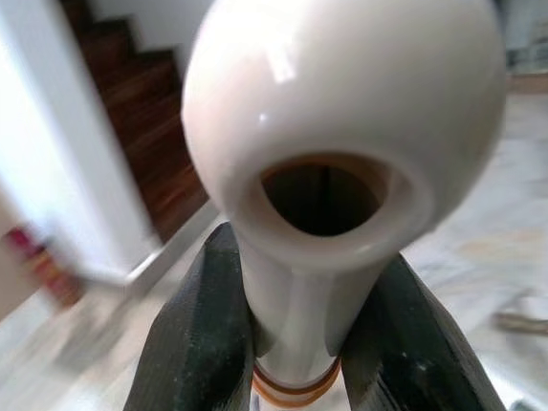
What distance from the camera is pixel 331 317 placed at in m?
0.063

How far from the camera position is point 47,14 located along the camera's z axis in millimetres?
873

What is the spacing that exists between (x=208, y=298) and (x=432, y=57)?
4.9cm

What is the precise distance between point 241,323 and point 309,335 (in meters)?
0.013

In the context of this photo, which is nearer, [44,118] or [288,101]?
[288,101]

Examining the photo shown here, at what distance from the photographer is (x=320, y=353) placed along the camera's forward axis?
7.4 centimetres

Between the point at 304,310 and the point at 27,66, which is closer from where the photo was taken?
the point at 304,310

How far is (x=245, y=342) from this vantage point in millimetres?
60

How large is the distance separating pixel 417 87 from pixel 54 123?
1025mm

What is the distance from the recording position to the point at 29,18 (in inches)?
33.31

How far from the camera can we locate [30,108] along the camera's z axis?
90.1 cm

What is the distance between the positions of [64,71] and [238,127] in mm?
1041

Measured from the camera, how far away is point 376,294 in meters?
0.067

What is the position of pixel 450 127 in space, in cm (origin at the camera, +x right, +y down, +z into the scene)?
(2.4, -1.0, 5.3)

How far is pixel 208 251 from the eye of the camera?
0.248ft

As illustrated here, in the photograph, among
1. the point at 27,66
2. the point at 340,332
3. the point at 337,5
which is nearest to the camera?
the point at 337,5

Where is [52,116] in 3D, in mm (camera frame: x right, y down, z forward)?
(-523, -211, 897)

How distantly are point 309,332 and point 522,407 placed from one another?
913mm

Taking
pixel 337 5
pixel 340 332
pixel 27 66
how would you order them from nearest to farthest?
1. pixel 337 5
2. pixel 340 332
3. pixel 27 66

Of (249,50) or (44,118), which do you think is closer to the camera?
(249,50)

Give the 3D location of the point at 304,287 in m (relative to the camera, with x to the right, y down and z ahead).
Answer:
(0.005, 0.012, 0.057)

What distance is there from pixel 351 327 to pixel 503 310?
1.049 meters

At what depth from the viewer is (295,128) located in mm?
52
